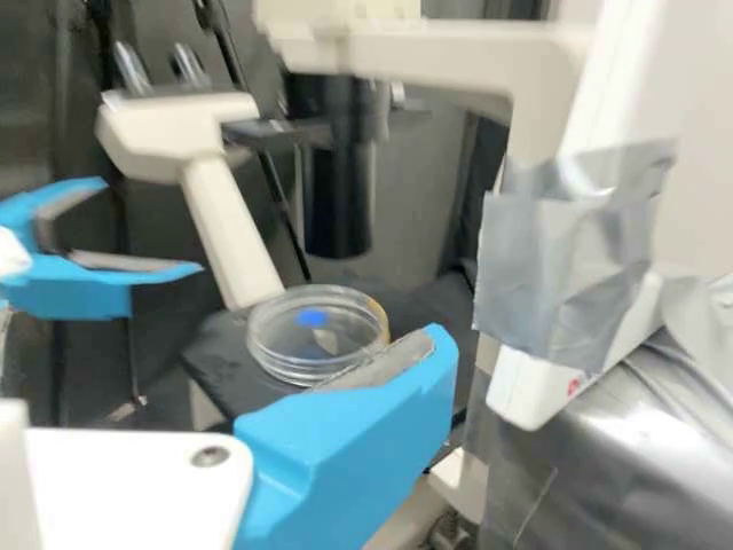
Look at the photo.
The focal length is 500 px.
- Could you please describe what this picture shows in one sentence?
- Blue gripper jaws are in front of a cream-coloured microscope with a clear round dish on its black stage, and silver-grey tape is wrapped around a white part on the right.
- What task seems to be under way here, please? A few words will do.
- Handling a dish at a microscope
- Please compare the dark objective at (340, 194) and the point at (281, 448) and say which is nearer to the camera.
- the point at (281, 448)
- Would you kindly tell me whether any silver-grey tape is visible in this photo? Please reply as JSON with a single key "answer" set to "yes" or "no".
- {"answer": "yes"}
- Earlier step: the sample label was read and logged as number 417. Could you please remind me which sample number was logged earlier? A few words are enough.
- Sample number 417
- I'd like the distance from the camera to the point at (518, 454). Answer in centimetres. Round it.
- 20 cm
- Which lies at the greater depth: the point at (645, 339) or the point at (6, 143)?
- the point at (6, 143)
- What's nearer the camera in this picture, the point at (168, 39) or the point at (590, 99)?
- the point at (590, 99)
